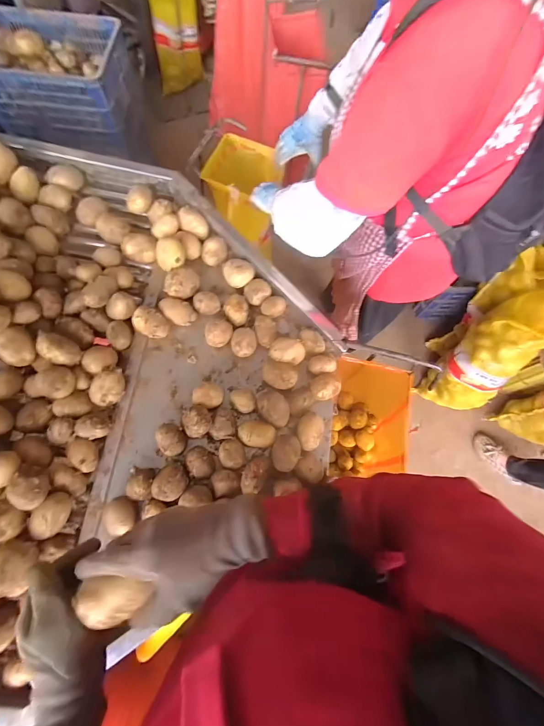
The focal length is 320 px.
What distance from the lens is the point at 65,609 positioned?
0.302 meters

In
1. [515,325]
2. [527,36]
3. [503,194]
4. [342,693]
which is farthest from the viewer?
[515,325]

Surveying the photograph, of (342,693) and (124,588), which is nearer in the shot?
(342,693)

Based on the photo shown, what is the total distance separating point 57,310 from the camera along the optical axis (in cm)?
60.5

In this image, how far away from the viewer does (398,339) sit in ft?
5.096

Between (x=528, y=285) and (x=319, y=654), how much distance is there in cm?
134.9

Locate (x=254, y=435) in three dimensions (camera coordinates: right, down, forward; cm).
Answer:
(-3.2, 13.6, 60.0)

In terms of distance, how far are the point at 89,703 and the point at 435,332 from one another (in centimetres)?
159.3

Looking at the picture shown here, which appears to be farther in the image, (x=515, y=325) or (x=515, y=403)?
(x=515, y=403)

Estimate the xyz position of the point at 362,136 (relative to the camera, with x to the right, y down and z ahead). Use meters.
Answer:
(0.123, -0.308, 0.444)

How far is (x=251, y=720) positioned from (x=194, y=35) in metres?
2.591

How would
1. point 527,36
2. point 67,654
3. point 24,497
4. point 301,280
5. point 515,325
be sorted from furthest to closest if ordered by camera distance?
point 301,280, point 515,325, point 24,497, point 527,36, point 67,654

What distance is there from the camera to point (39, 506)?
1.670 ft

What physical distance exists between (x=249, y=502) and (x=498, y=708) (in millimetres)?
229

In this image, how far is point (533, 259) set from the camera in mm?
1111

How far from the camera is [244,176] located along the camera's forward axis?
96.8 centimetres

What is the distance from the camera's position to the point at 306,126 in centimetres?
84.1

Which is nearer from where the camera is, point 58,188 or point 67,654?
point 67,654

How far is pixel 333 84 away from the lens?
77.7 centimetres

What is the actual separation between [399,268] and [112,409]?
69.6cm

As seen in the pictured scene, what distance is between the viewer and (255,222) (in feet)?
3.912

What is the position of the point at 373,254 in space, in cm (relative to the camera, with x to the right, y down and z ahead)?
(22.4, -23.8, 71.6)

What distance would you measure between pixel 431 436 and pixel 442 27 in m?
1.432
